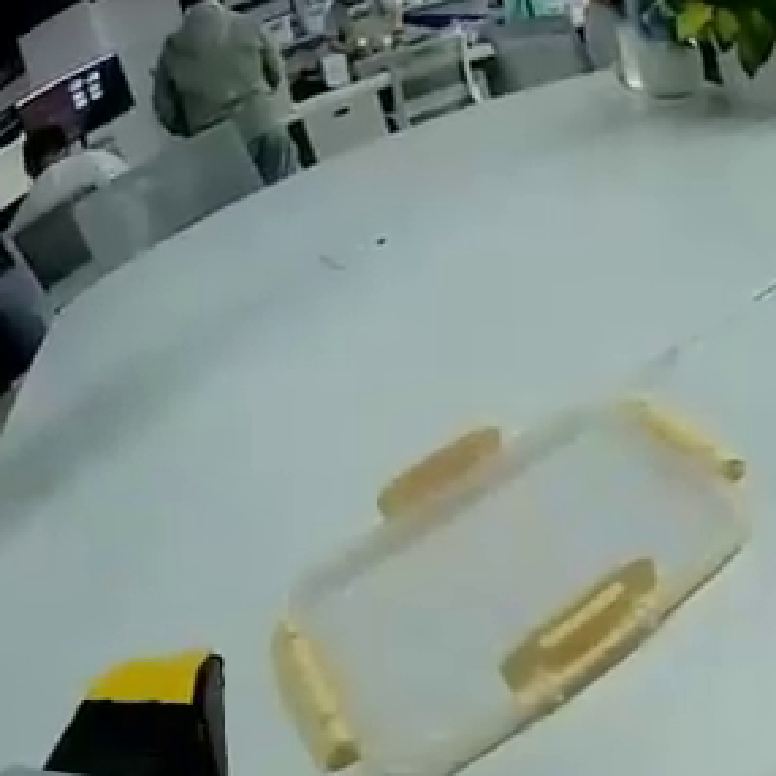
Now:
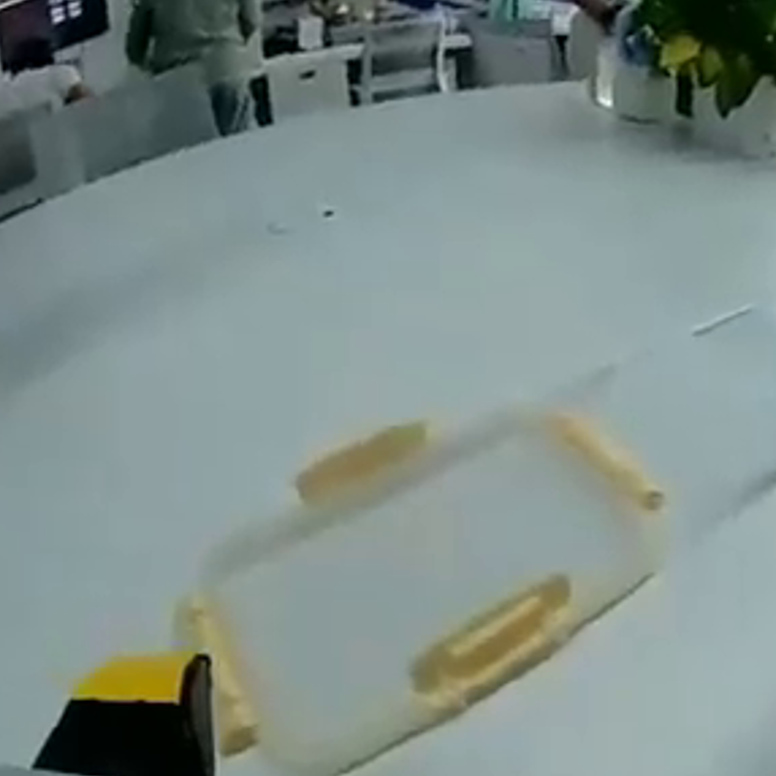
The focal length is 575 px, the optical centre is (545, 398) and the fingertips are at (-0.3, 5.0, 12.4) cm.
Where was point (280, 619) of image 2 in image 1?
[372, 635]
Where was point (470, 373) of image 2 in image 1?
[537, 372]
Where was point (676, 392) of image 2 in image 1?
[744, 359]
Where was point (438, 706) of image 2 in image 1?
[533, 702]
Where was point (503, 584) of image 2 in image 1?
[590, 575]
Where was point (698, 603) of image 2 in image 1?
out of view
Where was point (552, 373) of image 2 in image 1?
[615, 361]
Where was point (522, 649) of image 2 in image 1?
[614, 636]
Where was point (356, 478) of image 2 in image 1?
[435, 490]
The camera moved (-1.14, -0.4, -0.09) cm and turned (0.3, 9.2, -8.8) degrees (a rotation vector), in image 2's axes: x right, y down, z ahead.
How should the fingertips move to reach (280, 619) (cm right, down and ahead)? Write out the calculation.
Same point in image 1: (372, 635)
Lens distortion: too large to triangulate
Depth by eye: about 19.7 cm
Right of the camera: about -10.4 cm
Down from the camera: about 8.7 cm
From the fingertips = (right, down, depth) - fingertips = (-10.4, 8.7, 19.7) - (-0.3, 5.0, 12.4) = (-10.1, 3.7, 7.3) cm
Between the fingers? no
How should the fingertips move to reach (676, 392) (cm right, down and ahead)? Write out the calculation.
Same point in image 1: (744, 359)
Lens distortion: too large to triangulate
Depth by eye: about 31.3 cm
Right of the camera: about 7.3 cm
Down from the camera: about -0.3 cm
From the fingertips = (right, down, depth) - fingertips = (7.3, -0.3, 31.3) - (-0.3, 5.0, 12.4) = (7.6, -5.3, 18.9) cm
Between the fingers? no
